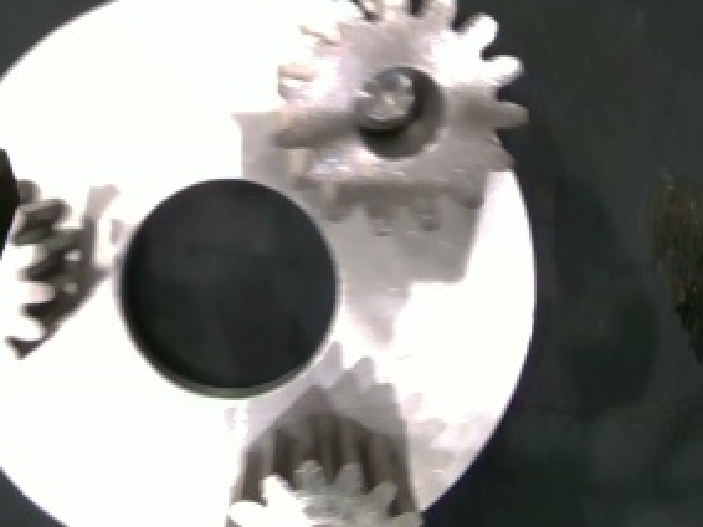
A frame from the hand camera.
Operator: Camera-to-point at (281, 431) range? Measure in millimeters. Digits only.
Robot: 183
Operator: Find the real distance, not the image one, between the point at (38, 401) and the white round plate located at (90, 473). Measure in millimeters. Digits only.
Robot: 21
Operator: What's the range from the camera to the larger gear located at (408, 88)? Measure in millimeters. Digits only.
Robot: 148
